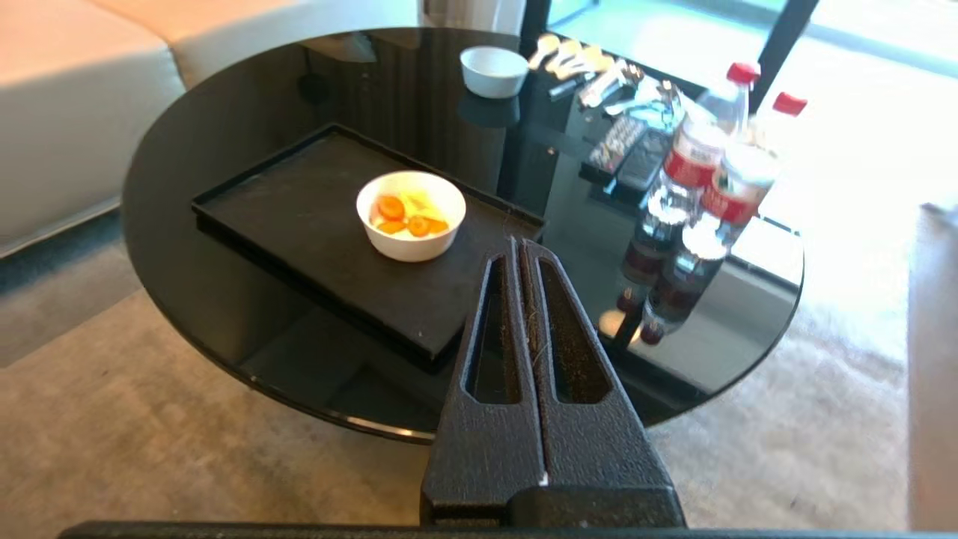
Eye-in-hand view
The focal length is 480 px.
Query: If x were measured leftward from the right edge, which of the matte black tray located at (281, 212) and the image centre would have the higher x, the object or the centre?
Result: the object
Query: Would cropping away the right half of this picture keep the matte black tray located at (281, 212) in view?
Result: yes
